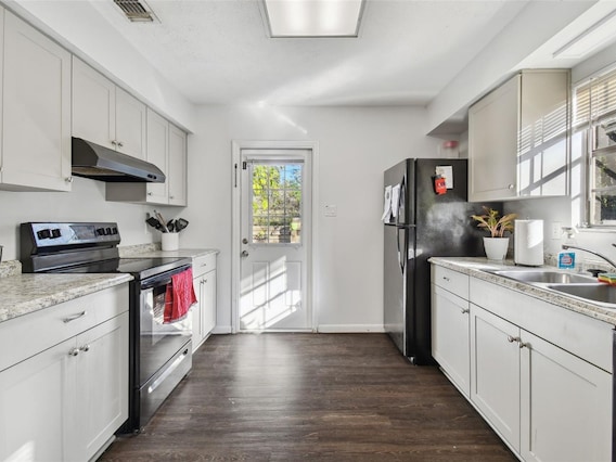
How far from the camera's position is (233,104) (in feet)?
11.5

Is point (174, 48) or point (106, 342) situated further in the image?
point (174, 48)

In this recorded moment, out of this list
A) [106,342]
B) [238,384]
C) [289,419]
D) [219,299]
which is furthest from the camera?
[219,299]

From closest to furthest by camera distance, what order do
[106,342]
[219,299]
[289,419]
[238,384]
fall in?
[106,342]
[289,419]
[238,384]
[219,299]

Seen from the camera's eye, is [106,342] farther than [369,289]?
No

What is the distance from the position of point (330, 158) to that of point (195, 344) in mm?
2229

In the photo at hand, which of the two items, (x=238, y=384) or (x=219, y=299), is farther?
(x=219, y=299)

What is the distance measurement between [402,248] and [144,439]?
7.31 ft

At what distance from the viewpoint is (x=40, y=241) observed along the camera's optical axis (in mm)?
1910

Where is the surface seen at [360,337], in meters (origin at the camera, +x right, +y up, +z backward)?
(0.54, -1.10, -3.42)

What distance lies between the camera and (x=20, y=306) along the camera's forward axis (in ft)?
3.80

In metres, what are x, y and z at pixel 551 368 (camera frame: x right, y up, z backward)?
(1.02, -0.57, -1.37)

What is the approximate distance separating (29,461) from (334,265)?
2.71 m

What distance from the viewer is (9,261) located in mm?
1783

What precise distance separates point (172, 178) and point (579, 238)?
3222mm

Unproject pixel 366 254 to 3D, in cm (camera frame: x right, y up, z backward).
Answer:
(62, -25, -354)

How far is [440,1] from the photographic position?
1.86m

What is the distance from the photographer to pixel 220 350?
3.09m

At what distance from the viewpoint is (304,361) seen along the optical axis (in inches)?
112

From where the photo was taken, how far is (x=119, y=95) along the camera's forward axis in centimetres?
231

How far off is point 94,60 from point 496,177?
2.68 metres

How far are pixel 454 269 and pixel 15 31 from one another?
8.88 ft

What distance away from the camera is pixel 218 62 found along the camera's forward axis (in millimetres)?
2595
